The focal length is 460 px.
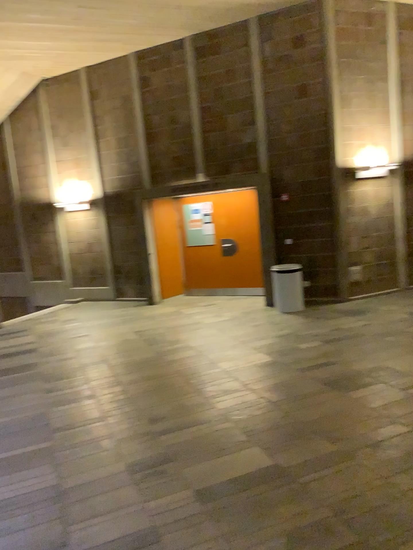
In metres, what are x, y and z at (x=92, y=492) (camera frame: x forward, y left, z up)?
(2.90, 0.72, -1.42)

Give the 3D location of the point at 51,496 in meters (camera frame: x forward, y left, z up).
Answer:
(2.90, 0.98, -1.44)

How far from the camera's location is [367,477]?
2.77 meters

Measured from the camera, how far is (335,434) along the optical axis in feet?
10.9

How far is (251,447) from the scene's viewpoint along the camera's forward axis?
325 cm

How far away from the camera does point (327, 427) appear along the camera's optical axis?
3.42 metres

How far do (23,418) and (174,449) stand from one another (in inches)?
62.2

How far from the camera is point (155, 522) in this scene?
2576 mm

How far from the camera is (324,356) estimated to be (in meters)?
4.92

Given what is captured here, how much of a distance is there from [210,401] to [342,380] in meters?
1.25

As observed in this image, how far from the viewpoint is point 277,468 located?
116 inches

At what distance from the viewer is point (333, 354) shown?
4949 mm

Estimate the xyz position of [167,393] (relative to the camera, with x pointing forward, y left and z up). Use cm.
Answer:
(439, 36, -120)

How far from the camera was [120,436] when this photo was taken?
3.60m
